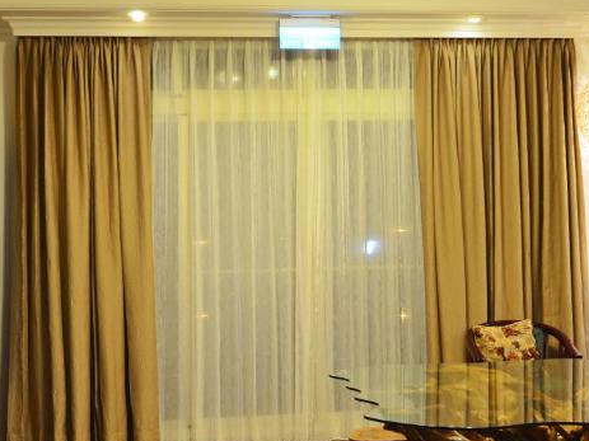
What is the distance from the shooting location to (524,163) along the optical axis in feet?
22.1

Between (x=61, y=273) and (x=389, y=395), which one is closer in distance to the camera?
(x=389, y=395)

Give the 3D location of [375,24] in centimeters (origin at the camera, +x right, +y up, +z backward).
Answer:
(52, 124, -664)

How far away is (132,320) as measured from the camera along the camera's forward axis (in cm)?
646

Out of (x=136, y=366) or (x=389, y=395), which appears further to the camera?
(x=136, y=366)

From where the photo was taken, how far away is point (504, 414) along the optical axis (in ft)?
11.8

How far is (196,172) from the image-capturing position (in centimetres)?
666

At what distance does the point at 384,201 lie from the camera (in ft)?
22.2

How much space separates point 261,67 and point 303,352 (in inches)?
72.2

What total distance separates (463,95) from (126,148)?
2171 mm

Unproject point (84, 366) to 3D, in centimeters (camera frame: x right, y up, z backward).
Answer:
(-127, -89, -637)

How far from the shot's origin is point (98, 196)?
646 centimetres

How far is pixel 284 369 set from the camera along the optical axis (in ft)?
21.9

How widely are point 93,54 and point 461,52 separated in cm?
233

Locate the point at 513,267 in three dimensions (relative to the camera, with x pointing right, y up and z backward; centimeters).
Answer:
(141, -30, -670)

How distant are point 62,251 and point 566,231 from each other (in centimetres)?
320

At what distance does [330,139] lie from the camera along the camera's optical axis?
6768mm

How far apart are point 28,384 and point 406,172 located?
271 cm

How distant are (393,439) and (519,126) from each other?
9.62ft

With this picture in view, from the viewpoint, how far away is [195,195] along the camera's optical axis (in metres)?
6.66
